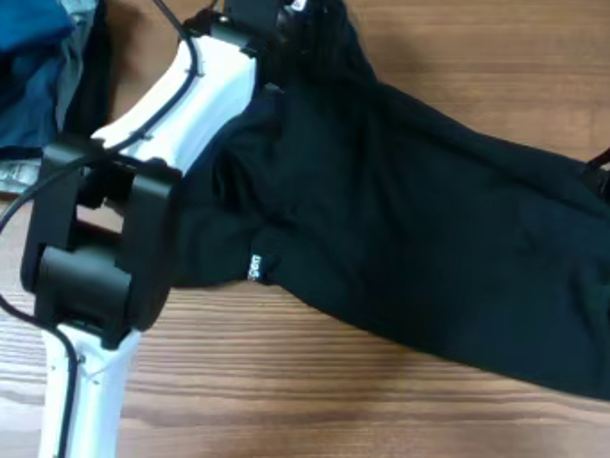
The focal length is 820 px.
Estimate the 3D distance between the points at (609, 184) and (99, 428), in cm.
48.7
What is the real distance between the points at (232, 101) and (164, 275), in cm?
17.2
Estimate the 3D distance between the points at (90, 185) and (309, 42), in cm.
36.8
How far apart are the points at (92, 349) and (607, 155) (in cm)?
50.3
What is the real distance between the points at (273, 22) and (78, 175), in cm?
28.1
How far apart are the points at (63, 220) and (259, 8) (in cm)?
29.9
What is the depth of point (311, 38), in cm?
86.8
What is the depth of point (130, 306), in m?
0.556
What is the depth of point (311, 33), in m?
0.866
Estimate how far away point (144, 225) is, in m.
0.540
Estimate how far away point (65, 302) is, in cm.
57.3
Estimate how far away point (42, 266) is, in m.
0.563
